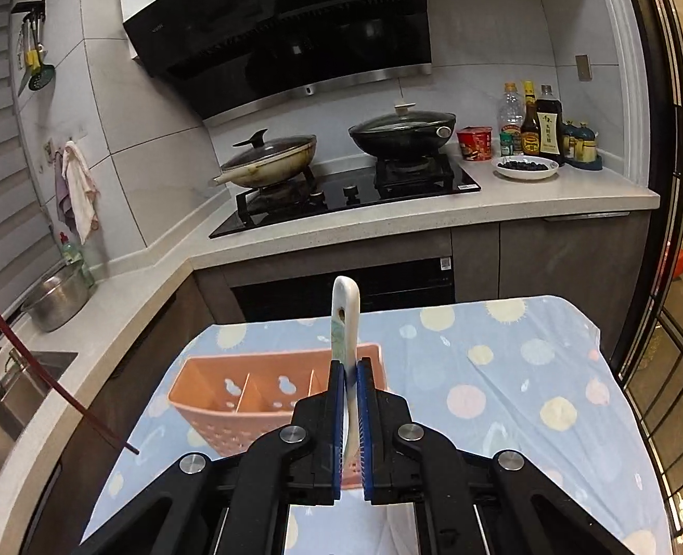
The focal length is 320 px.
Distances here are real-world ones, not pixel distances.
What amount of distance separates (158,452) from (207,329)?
260mm

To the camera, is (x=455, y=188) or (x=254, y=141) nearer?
(x=455, y=188)

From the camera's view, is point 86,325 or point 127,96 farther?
point 127,96

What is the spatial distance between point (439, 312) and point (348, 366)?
1.247 ft

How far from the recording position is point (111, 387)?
0.495 metres

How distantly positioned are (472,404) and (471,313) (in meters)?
0.159

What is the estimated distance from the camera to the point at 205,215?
3.660 ft

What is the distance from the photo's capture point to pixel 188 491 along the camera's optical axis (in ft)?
0.180

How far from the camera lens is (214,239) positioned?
0.871m

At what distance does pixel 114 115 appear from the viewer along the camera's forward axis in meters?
0.667

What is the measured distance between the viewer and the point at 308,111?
1112 mm

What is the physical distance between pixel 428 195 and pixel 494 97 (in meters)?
0.651

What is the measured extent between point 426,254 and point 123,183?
83.7 cm

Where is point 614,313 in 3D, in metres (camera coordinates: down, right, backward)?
(0.104, 0.866, -0.750)

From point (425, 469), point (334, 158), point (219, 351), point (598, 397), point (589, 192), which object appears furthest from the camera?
point (334, 158)

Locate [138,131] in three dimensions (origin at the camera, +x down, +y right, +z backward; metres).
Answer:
(-0.455, -0.626, -0.773)

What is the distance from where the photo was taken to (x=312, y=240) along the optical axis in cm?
74.0

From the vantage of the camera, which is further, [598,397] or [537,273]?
[537,273]

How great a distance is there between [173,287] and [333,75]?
2.816ft

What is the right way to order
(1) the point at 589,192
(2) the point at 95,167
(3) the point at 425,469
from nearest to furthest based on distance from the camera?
(3) the point at 425,469
(1) the point at 589,192
(2) the point at 95,167

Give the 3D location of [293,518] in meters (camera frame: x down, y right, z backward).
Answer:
(0.240, -0.050, -0.254)

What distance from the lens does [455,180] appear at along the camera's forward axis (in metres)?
0.806

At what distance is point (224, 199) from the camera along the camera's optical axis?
1266mm
